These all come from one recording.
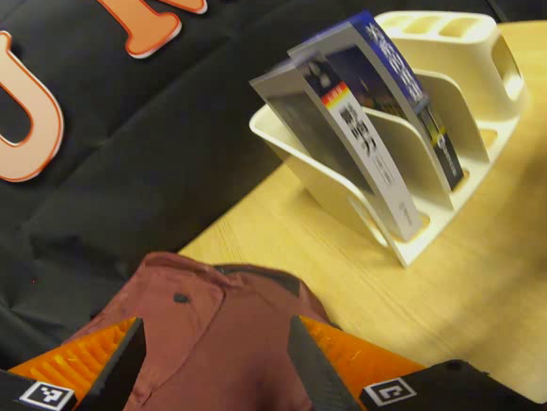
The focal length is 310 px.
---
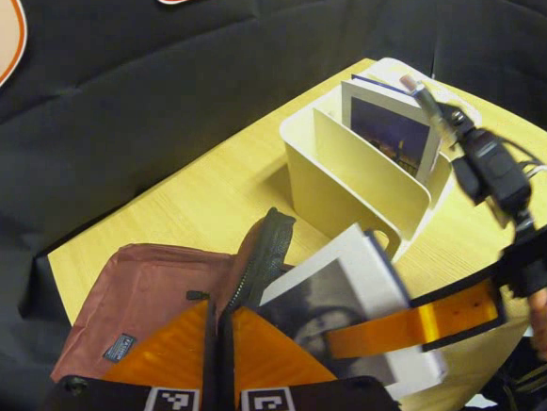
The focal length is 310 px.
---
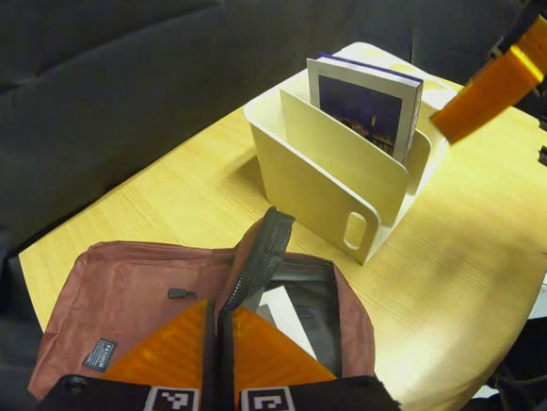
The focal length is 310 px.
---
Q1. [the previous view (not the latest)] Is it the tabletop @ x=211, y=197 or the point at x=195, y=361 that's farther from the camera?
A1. The tabletop @ x=211, y=197

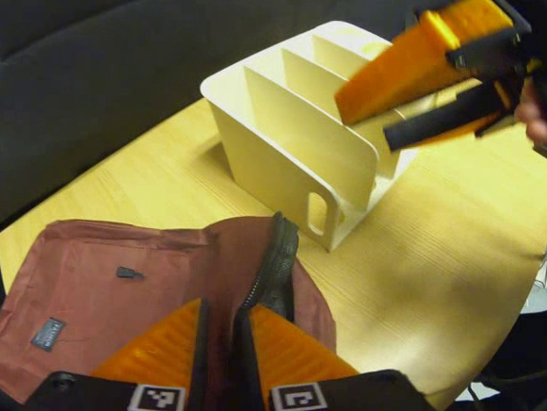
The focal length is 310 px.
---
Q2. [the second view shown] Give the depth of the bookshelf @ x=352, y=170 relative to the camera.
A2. Approximately 48.6 centimetres

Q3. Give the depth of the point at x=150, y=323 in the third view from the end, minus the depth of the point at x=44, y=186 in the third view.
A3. -8.5 centimetres

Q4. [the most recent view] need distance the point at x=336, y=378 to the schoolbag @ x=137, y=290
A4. Approximately 27.5 centimetres

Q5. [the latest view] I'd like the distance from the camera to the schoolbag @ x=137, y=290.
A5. Approximately 29.4 centimetres

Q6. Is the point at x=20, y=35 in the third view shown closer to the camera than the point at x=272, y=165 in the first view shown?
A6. Yes

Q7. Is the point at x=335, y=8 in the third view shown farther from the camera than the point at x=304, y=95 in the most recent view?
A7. Yes

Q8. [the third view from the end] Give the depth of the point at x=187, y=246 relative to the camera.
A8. Approximately 52.6 centimetres

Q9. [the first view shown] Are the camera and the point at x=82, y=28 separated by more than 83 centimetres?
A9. No

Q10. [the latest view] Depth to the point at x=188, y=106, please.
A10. Approximately 62.1 centimetres

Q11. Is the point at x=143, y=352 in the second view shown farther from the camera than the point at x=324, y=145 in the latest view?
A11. No

